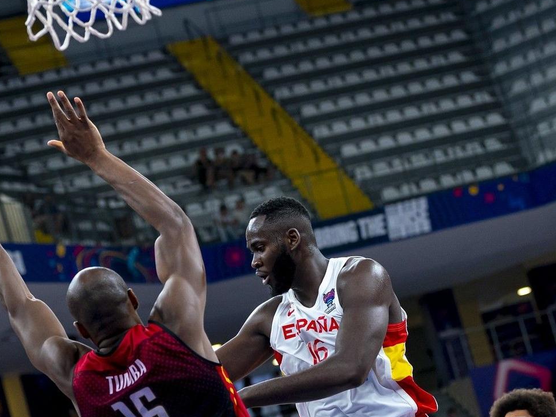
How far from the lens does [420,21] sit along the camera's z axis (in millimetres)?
26312

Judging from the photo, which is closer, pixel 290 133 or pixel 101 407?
pixel 101 407

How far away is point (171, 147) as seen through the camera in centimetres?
2380

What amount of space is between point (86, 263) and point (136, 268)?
0.83m

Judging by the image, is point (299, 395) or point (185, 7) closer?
point (299, 395)

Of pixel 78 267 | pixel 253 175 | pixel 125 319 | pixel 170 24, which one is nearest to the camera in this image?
pixel 125 319

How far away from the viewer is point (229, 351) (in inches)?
188

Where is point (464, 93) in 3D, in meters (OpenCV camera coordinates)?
(3.80, -2.33, 24.91)

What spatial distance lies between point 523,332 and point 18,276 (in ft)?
61.5

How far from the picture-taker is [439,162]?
22996 millimetres

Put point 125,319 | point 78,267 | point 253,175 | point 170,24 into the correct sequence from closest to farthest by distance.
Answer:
point 125,319 < point 78,267 < point 253,175 < point 170,24

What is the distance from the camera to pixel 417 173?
2229cm

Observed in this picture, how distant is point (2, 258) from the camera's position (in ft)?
13.4

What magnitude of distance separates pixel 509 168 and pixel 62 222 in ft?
29.8

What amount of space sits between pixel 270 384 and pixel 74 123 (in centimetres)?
105

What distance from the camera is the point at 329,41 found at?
26.0m

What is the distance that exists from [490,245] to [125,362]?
1938 cm

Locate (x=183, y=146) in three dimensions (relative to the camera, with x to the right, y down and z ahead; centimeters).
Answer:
(-184, -120, 2384)

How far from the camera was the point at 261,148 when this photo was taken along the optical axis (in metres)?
24.0

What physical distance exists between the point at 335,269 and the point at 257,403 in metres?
0.86

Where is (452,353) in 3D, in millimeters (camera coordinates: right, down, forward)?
(3636, 3013, 25355)

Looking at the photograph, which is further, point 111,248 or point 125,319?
point 111,248

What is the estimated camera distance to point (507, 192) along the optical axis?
20.3 metres
